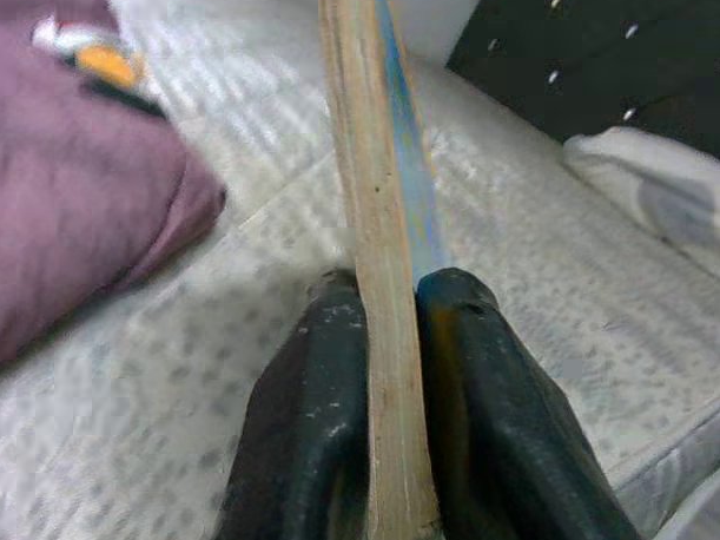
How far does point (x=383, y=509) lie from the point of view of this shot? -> Maybe 2.6 inches.
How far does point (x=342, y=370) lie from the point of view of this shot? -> Maybe 2.5 inches.
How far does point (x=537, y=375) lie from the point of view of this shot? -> Maybe 2.5 inches.
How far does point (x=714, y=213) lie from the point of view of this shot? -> Maybe 36.2 inches.
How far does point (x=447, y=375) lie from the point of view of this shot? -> Maybe 2.6 inches.
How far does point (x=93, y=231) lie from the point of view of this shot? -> Maybe 6.2 inches.
